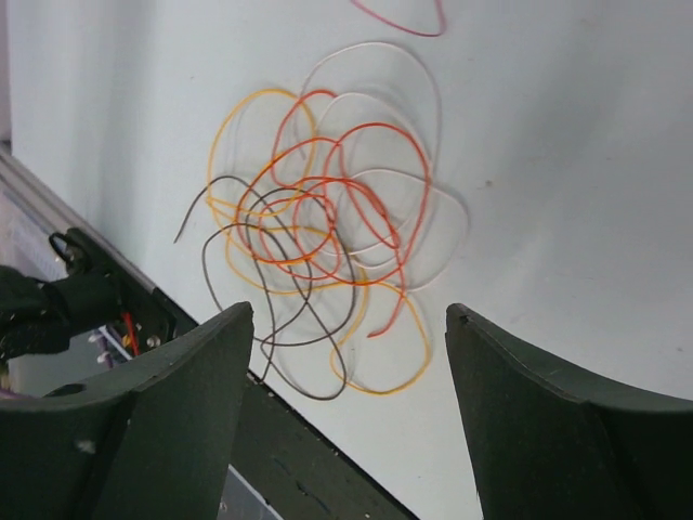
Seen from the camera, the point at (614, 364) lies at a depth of 9 inches.
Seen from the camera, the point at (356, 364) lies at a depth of 13 inches.
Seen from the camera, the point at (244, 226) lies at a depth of 14 inches.
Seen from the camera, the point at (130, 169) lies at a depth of 17 inches.
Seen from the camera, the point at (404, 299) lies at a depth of 11 inches.
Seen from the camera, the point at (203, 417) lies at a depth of 4 inches.
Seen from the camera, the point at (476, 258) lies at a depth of 10 inches.
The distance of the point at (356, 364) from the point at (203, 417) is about 9 inches.
